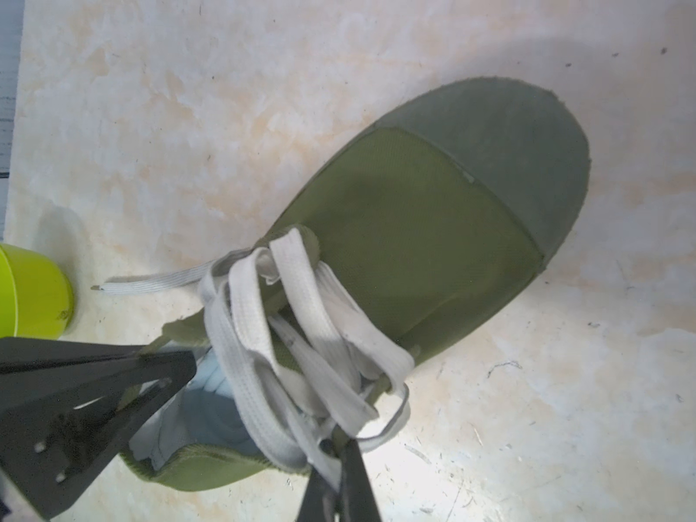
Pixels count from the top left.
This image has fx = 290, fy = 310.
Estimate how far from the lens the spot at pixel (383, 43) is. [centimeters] 17.7 cm.
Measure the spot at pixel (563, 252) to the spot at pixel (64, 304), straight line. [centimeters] 41.6 cm.
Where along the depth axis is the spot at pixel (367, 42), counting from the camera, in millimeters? 180 mm.
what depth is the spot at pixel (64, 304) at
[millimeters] 284 mm.
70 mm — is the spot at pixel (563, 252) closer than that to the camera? No.
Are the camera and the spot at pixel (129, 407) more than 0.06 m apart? Yes.
